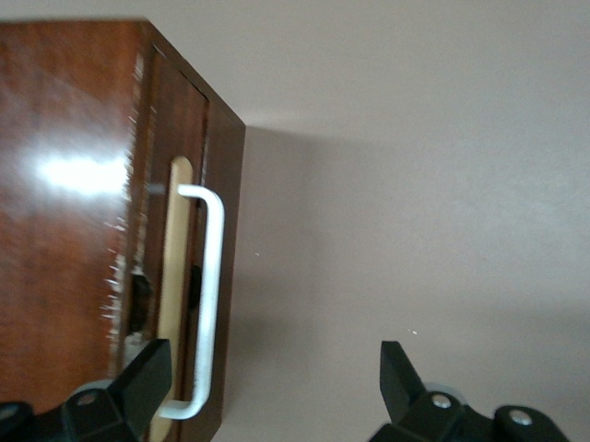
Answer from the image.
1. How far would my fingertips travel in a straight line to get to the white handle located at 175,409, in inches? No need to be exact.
5
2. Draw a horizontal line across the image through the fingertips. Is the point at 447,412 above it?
no
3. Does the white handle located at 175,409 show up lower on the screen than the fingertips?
yes
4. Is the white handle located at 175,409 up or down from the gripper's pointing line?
down
